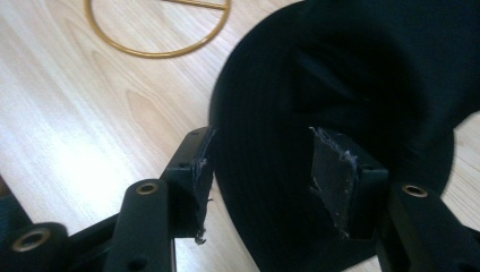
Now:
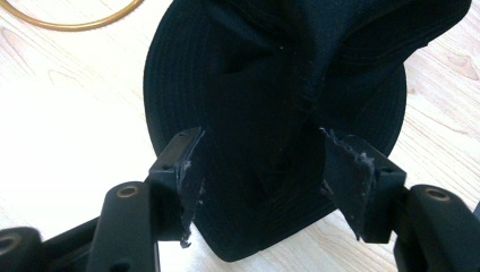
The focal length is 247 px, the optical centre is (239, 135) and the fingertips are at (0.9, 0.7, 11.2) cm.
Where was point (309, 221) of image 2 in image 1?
[358, 260]
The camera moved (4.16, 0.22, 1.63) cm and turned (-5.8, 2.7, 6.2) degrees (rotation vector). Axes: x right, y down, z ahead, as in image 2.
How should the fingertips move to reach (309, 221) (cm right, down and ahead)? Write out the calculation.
In image 1: (358, 260)
Lens distortion: small
With the camera's turn undone = (358, 260) rotated by (5.8, -2.7, -6.2) degrees = (350, 216)
Disparity in x = 350 − 309 = 41 px
Pixels from centre = 350 − 239 = 111 px
Depth = (focal length × move right − pixels from centre × move ahead) / disparity = (247 × 4.16 − 111 × 1.63) / 41 = (1027.52 − 180.93) / 41 = 846.59 / 41 = 20.6 cm
Right of the camera = (x − centre x) × depth / focal length = (309 − 239) × 20.6 / 247 = 5.8 cm
Down from the camera = (y − centre y) × depth / focal length = (221 − 135) × 20.6 / 247 = 7.2 cm
From the fingertips = (right, down, depth) − fingertips = (5.8, 7.2, 20.6) − (0.9, 0.7, 11.2) = (4.9, 6.5, 9.4) cm
Between the fingers? no
